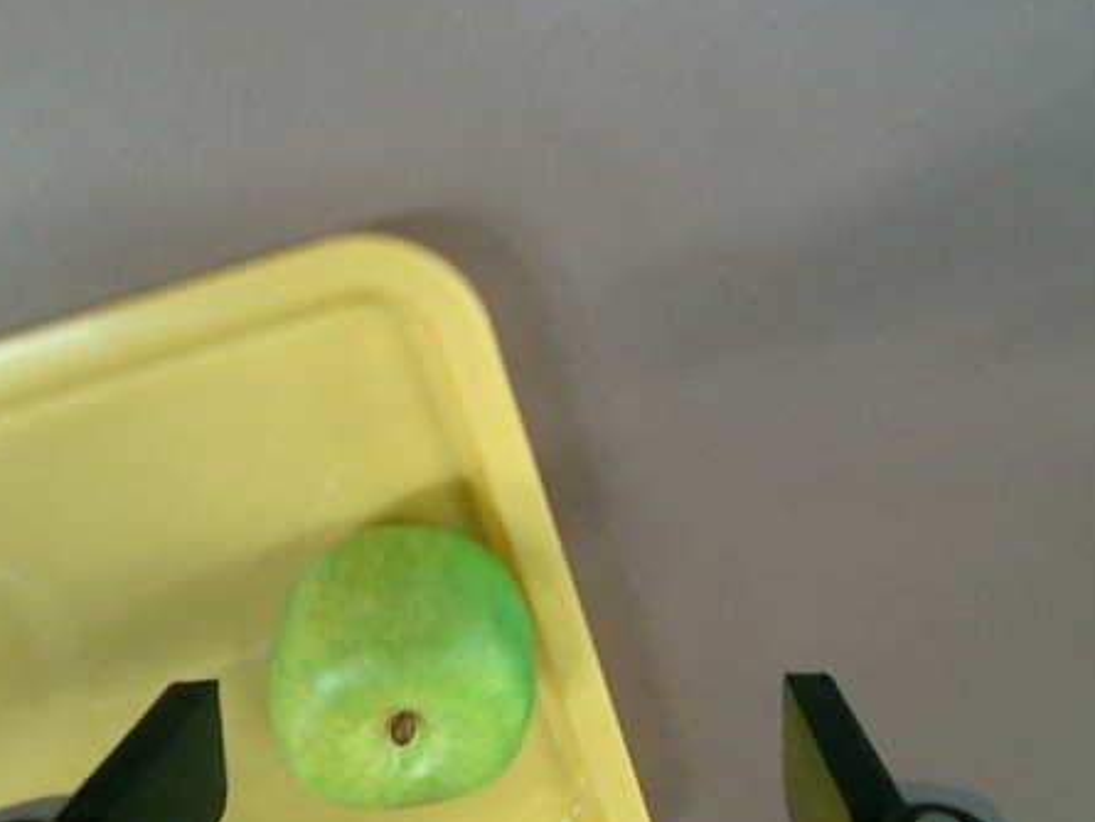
Can I get the width of the apple (mm)? Leave out the unit.
74
Which lies at a shorter distance from the camera: the apple or the tray?
apple
